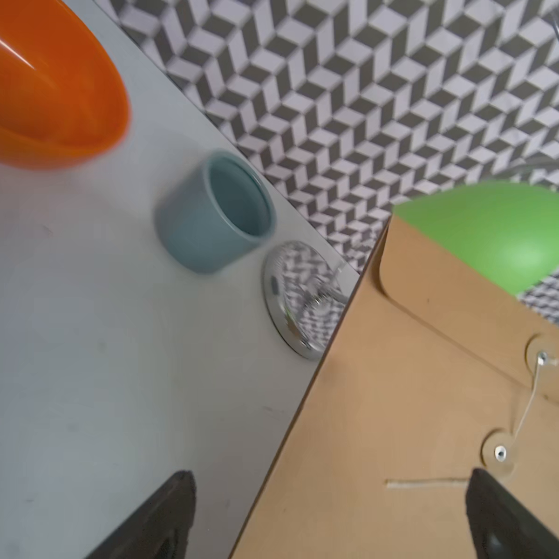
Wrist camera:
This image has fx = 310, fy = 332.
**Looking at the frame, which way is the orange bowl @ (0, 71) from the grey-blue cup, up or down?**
Up.

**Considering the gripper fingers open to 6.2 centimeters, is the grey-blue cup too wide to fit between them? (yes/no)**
Yes.

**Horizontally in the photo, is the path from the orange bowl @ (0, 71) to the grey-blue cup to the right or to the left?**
Right.

